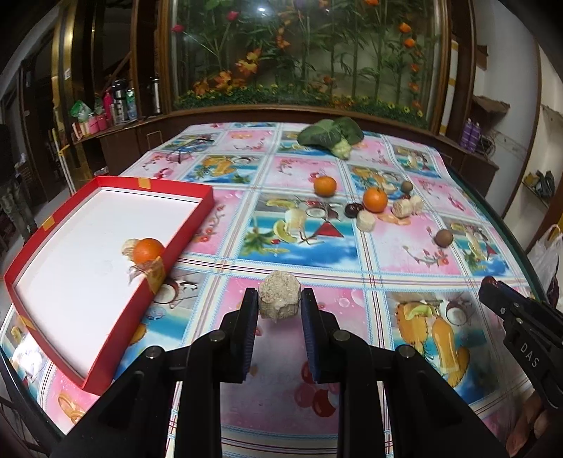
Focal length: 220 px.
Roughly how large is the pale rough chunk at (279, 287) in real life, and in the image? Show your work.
Real size ~ 2.8 cm
Edges: (279, 270), (279, 319)
Size in the image = 319 - 270 = 49 px
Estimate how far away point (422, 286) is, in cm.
18.5
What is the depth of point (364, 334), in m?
0.151
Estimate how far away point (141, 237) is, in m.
0.217
